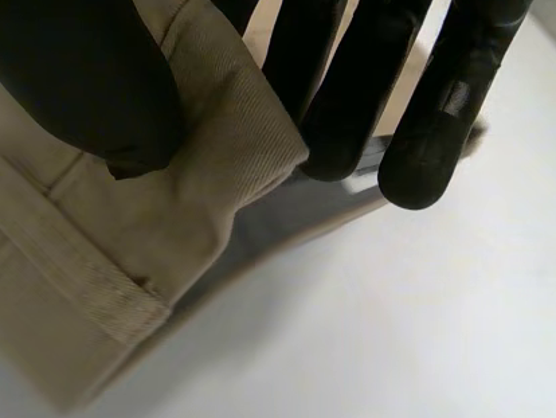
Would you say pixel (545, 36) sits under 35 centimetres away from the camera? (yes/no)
no
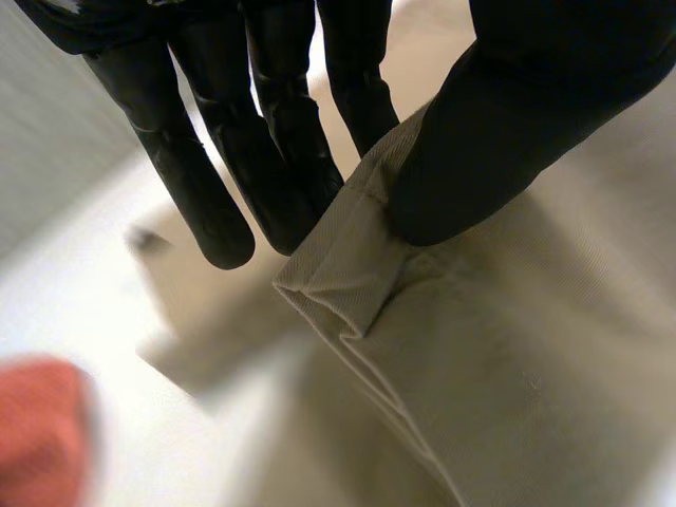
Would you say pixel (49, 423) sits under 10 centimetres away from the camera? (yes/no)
no
